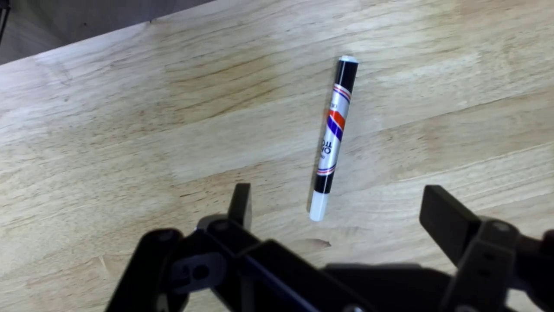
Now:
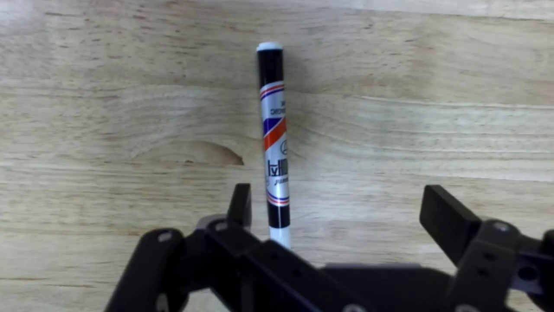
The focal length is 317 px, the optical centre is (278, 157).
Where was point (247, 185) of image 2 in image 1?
on the gripper
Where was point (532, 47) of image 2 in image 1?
[507, 115]
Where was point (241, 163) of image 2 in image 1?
[329, 245]
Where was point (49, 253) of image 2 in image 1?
out of view
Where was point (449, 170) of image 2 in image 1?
[473, 207]
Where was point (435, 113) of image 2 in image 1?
[452, 175]
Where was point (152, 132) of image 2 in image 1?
hidden
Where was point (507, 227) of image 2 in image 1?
on the gripper
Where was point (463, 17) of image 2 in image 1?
[453, 113]
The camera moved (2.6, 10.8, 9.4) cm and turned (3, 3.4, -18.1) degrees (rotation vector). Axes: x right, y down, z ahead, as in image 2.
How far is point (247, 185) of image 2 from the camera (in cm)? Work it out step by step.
Same point in image 1: it moves with the camera, so can't triangulate
Depth by eye ≈ 15.2 cm
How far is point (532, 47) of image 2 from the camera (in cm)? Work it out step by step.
Same point in image 1: (507, 115)
Lens distortion: small
With the camera's turn undone = (507, 115) rotated by (-3, -3.4, 18.1) degrees = (479, 200)
Parallax in y = 200 - 47 = 153 px
Pixels from centre = 200 - 157 = 43 px
Depth = (focal length · move down - pixels from centre · move ahead) / parallax = (317 · 10.8 - 43 · 9.4) / 153 = (3423.6 - 404.2) / 153 = 3019.4 / 153 = 19.7 cm
